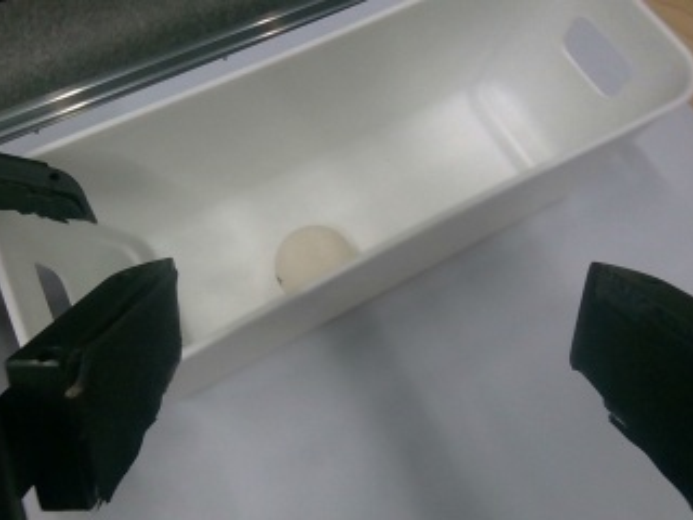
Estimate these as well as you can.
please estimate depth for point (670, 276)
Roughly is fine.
0.27 meters
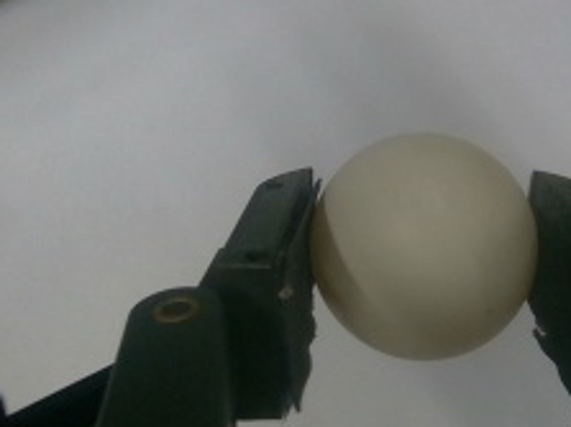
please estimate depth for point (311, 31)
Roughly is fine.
0.27 meters
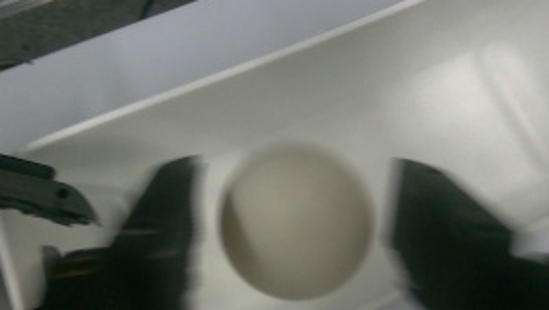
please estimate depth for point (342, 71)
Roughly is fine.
0.20 meters
